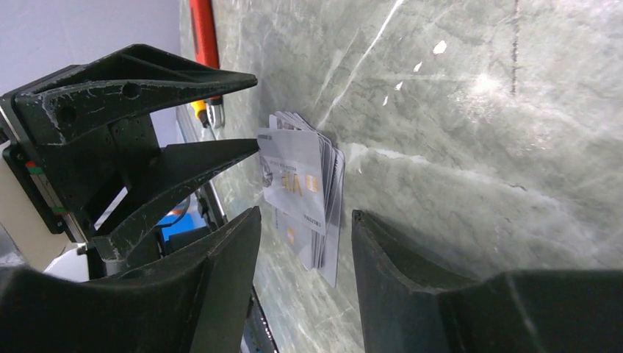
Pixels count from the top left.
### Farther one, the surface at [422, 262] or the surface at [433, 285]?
The surface at [422, 262]

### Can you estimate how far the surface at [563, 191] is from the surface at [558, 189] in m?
Approx. 0.001 metres

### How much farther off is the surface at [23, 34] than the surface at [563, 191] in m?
Approx. 0.322 metres

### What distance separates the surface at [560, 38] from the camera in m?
Approx. 0.071 metres

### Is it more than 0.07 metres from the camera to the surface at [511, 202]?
Yep

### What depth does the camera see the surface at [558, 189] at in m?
Approx. 0.077 metres

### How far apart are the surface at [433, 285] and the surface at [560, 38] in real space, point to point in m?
Approx. 0.062 metres

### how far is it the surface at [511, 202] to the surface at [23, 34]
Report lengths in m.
Approx. 0.556 metres

